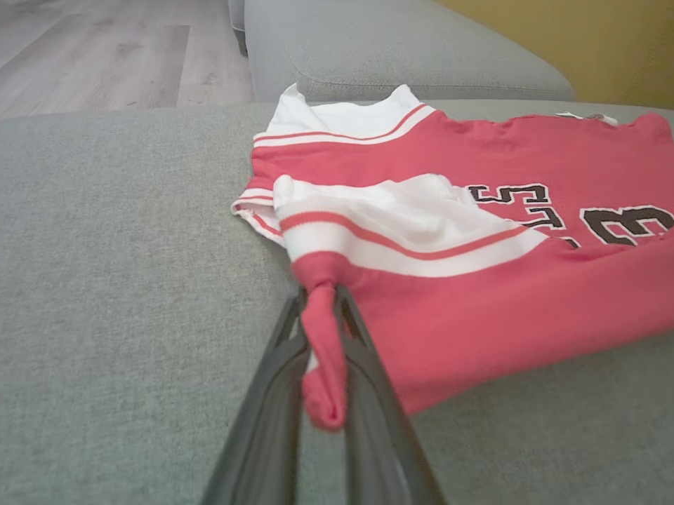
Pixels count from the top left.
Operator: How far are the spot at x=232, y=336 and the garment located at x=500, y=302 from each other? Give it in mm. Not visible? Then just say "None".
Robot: 117
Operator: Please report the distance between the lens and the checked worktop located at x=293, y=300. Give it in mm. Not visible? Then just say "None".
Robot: None
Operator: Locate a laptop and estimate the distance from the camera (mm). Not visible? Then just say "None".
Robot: None
